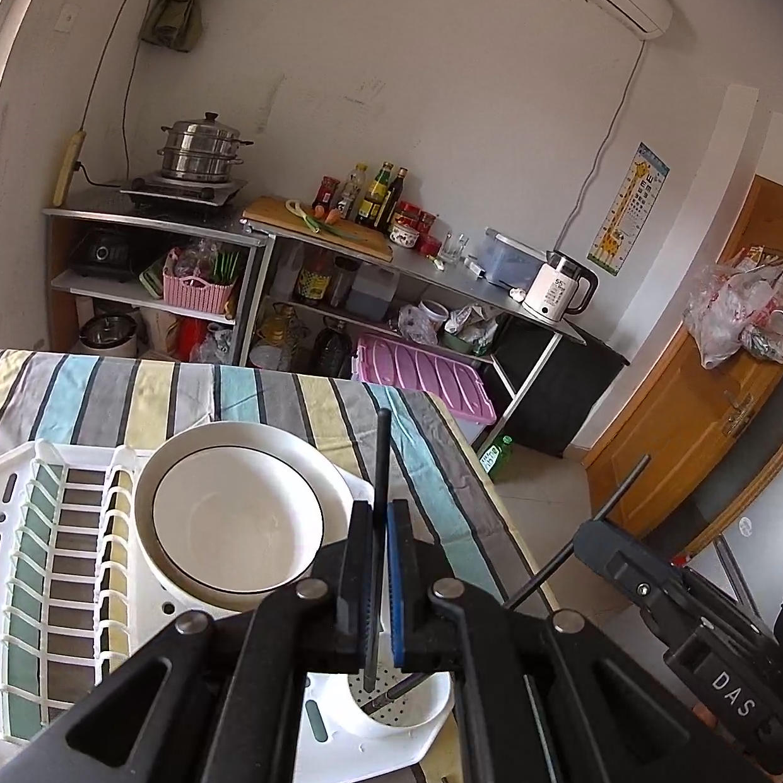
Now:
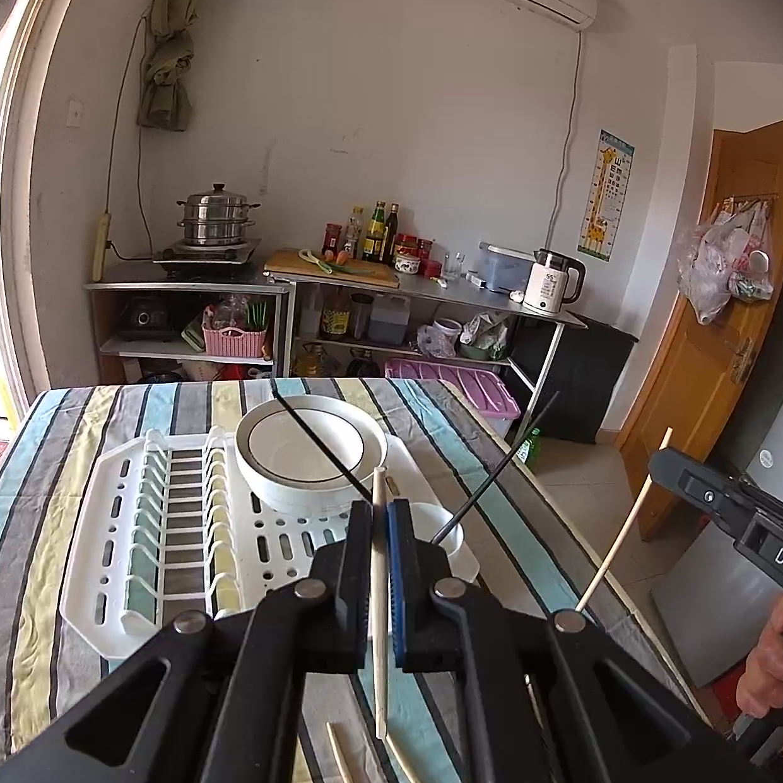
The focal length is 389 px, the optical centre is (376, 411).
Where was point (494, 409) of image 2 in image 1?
[469, 410]
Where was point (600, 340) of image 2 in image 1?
[590, 355]
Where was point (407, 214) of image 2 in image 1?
[415, 181]
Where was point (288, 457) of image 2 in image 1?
[210, 521]
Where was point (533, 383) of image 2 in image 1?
[514, 389]
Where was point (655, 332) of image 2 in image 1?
[648, 359]
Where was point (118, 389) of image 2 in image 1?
[28, 357]
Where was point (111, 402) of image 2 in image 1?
[14, 378]
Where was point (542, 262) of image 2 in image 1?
[554, 265]
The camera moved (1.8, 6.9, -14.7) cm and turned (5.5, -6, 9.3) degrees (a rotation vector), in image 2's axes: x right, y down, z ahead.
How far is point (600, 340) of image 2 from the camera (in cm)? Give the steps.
In image 1: (590, 355)
Lens distortion: too large to triangulate
Depth ≈ 167.5 cm
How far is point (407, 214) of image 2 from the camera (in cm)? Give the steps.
In image 1: (415, 181)
Lens distortion: too large to triangulate
Depth ≈ 147.6 cm
